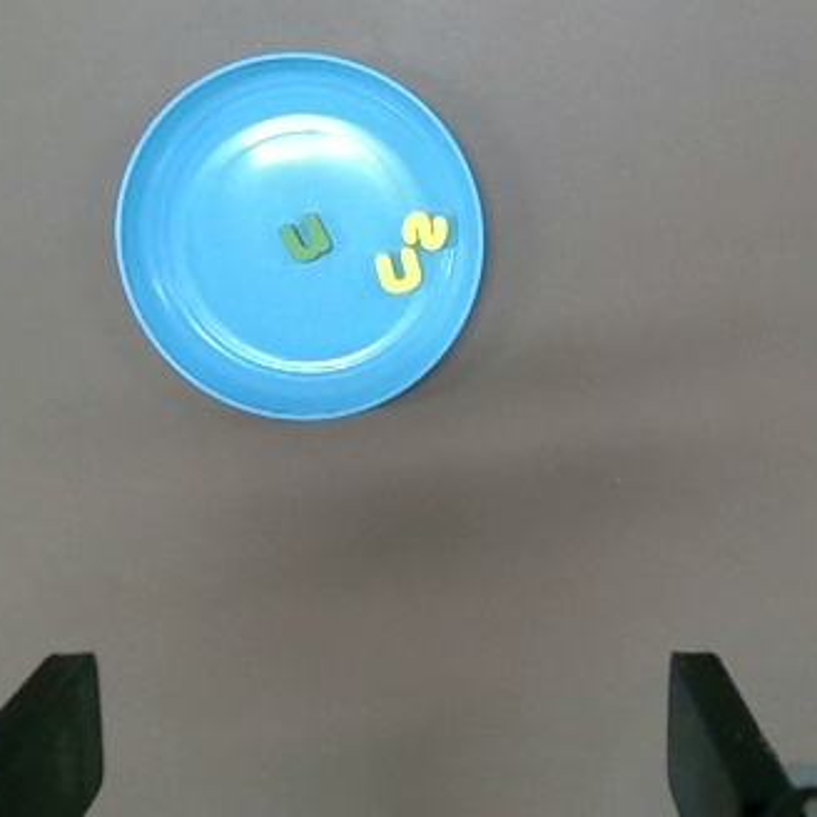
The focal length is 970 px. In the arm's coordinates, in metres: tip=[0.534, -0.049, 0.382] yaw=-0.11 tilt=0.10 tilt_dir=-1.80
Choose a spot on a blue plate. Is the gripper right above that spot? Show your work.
Blue plate: at (300, 230)
Spot straight below the gripper: (437, 296)
Gap right in the image ≈ -0.076 m
Gap up in the image ≈ 0.037 m
Image right, in the arm's axes = (cos(yaw), sin(yaw)) = (cos(-0.11), sin(-0.11)) = (0.994, -0.110)
Image up, in the arm's axes = (-sin(yaw), cos(yaw)) = (0.110, 0.994)
Move = gap right · image right + gap up · image up = -0.076 · (0.994, -0.110) + 0.037 · (0.110, 0.994) = (-0.071, 0.045) m
Goal = tip + move = (0.534, -0.049) + (-0.071, 0.045) = (0.463, -0.004) m
Length of the move = √((-0.071)² + 0.045²) = 0.084 m
Lined up (within 0.02 m)? 0.084 ≥ 0.02, so no
